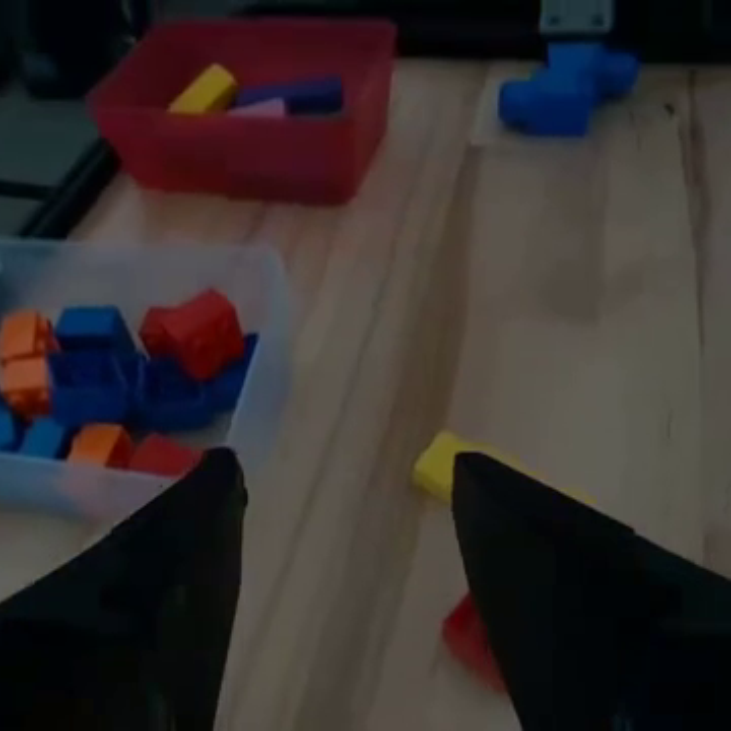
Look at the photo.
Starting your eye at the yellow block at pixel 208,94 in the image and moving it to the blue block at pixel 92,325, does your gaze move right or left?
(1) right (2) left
2
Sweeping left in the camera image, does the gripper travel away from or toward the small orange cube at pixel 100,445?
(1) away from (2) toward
2
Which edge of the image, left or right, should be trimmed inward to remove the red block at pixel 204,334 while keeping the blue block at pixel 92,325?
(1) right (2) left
1
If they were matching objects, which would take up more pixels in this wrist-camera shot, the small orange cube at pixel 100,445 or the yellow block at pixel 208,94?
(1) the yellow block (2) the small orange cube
2
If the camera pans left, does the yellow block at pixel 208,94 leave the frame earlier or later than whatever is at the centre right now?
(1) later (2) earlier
1
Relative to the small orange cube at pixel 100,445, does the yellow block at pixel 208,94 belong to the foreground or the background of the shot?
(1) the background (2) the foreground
1
